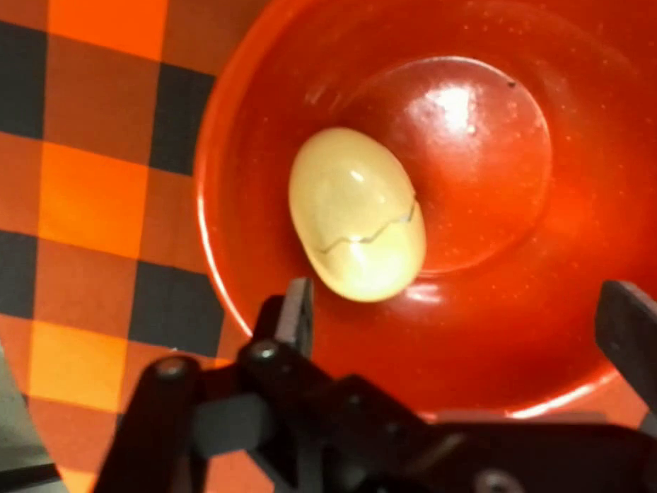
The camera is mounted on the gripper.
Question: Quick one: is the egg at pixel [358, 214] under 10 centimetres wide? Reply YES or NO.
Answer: YES

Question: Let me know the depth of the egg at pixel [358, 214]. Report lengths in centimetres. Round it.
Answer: It's roughly 17 centimetres from the lens.

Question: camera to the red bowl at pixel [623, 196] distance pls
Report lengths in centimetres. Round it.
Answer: Its depth is about 19 centimetres.

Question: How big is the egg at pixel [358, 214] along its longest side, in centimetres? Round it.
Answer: Around 6 centimetres long.

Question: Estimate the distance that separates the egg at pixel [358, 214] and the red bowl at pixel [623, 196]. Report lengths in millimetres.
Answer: It's about 99 millimetres.

